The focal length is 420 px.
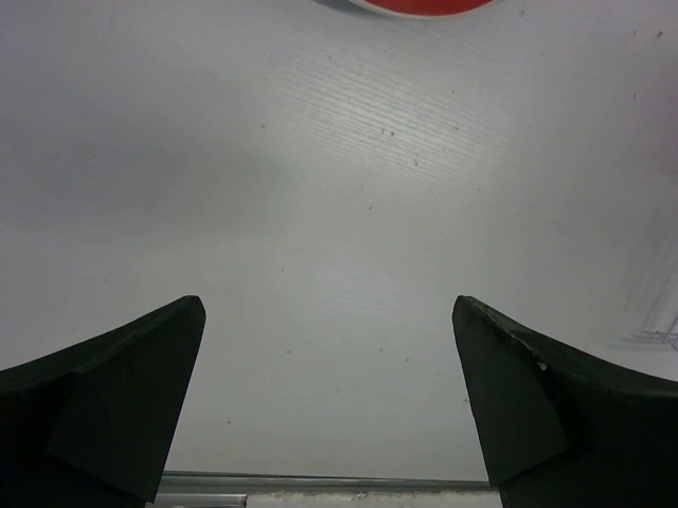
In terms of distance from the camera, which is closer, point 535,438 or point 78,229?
point 535,438

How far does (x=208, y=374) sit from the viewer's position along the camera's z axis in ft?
1.148

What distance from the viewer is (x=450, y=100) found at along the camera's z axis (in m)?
0.307

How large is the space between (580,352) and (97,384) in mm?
105

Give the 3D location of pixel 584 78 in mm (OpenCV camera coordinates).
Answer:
(193, -144, 326)

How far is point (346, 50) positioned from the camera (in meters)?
0.278

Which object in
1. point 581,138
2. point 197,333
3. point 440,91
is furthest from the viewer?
point 581,138

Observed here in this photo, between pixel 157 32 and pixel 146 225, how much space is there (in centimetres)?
12.5

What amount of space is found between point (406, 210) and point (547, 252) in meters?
0.152

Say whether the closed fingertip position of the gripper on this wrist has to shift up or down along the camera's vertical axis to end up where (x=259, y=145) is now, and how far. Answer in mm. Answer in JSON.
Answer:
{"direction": "up", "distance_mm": 96}

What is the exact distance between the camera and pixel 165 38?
251mm

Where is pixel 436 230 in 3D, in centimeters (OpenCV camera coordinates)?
(8.0, -2.5, 34.8)

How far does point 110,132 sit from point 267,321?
0.582 ft

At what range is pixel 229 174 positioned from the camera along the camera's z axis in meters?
0.291

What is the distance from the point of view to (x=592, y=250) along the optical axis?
1.301 feet

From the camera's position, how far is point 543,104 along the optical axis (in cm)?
32.6

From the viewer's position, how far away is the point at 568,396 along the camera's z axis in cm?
7.4

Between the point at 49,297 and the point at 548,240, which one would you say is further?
the point at 548,240

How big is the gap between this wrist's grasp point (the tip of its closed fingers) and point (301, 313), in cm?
20.3

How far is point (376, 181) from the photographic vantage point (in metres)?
0.319

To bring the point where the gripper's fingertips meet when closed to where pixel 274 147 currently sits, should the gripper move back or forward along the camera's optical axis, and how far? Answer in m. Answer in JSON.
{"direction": "forward", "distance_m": 0.142}

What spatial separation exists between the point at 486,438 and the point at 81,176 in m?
0.281

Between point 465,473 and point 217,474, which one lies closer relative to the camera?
point 217,474

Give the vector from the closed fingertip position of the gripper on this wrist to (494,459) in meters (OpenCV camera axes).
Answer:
(0.047, 0.038, -0.038)

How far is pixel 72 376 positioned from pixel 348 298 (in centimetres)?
28.0

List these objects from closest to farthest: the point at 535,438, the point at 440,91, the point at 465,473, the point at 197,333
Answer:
the point at 535,438 < the point at 197,333 < the point at 440,91 < the point at 465,473

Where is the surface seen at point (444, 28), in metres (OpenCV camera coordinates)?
(0.072, -0.162, 0.286)
